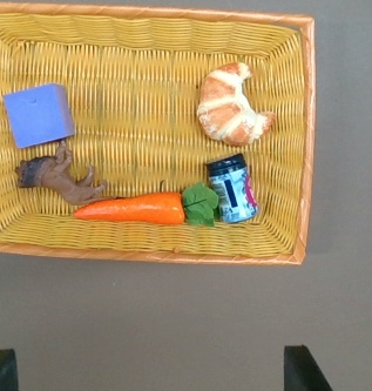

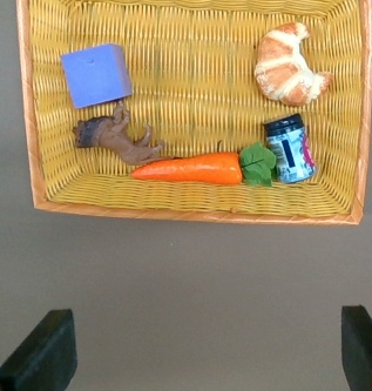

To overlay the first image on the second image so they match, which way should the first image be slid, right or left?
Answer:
Right
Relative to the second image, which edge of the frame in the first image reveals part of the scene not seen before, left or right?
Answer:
Right
